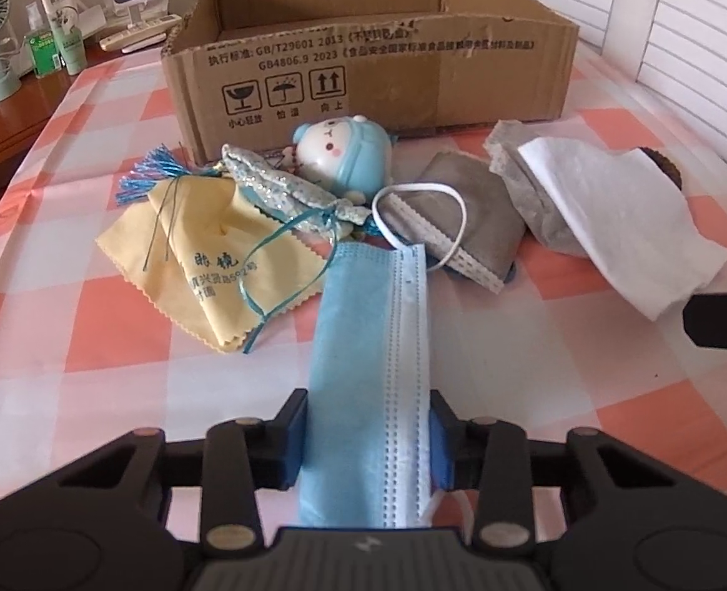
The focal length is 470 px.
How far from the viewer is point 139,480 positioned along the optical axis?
0.235ft

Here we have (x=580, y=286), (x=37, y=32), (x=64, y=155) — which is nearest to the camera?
(x=580, y=286)

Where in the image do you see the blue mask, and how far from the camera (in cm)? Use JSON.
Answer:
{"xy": [369, 345], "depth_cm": 15.7}

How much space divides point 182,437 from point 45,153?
10.96 inches

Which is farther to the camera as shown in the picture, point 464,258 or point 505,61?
point 505,61

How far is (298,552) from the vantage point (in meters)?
0.057

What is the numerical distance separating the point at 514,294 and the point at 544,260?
0.030m

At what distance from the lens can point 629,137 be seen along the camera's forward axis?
0.292 metres

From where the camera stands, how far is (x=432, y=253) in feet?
0.679

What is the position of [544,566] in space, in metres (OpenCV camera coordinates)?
(0.025, 0.038, 0.054)

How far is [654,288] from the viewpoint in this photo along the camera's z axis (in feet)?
0.578

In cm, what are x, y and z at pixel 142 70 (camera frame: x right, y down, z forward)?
(-22.1, -22.3, 38.7)

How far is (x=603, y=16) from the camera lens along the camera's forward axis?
1.407 feet

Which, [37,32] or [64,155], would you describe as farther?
[37,32]

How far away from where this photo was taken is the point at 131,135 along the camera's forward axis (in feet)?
0.997

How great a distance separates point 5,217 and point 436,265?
0.944 ft

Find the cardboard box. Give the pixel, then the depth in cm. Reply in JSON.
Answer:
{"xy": [373, 70], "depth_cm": 24.2}

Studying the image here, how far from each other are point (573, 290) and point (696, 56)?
357 millimetres

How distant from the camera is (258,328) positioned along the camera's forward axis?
18.9 centimetres
